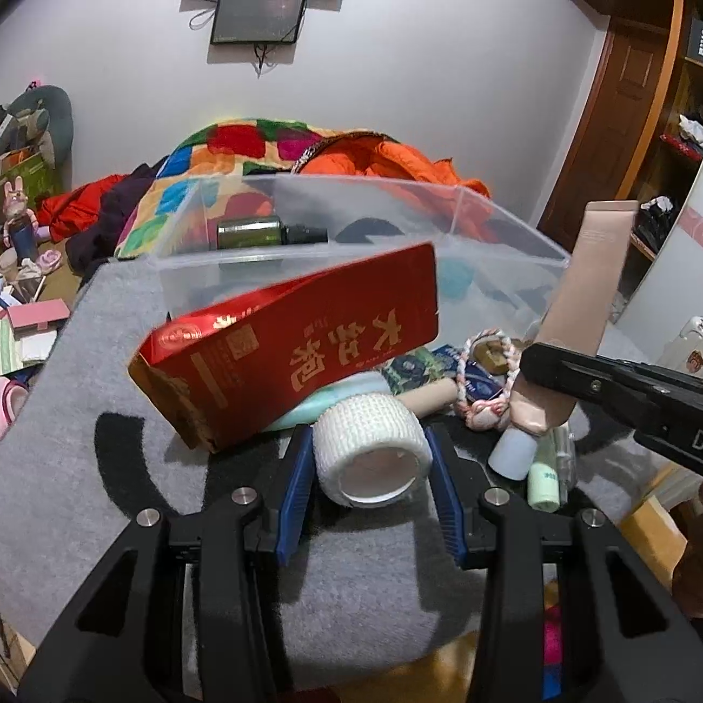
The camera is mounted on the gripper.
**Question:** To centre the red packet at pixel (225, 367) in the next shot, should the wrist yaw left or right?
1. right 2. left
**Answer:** 2

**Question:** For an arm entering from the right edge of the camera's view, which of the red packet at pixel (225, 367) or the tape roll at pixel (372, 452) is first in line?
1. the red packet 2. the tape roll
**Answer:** 2

